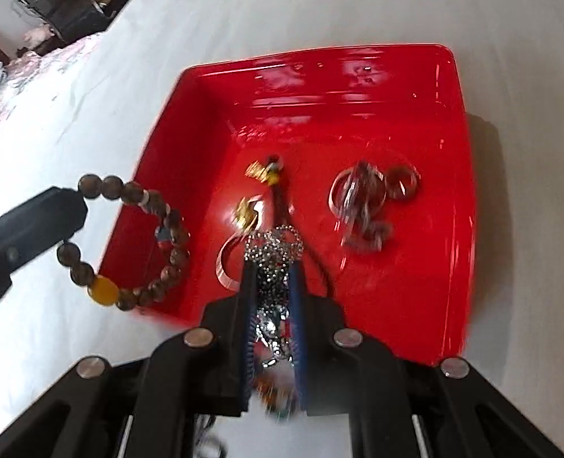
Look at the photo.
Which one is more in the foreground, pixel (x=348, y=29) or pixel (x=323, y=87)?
pixel (x=323, y=87)
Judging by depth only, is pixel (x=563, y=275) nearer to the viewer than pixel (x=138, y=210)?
Yes.
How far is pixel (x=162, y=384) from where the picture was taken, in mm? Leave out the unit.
66
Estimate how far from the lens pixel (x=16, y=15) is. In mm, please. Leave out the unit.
1730
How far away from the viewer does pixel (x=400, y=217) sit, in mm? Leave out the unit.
254
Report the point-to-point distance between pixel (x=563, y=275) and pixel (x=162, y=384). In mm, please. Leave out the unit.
265
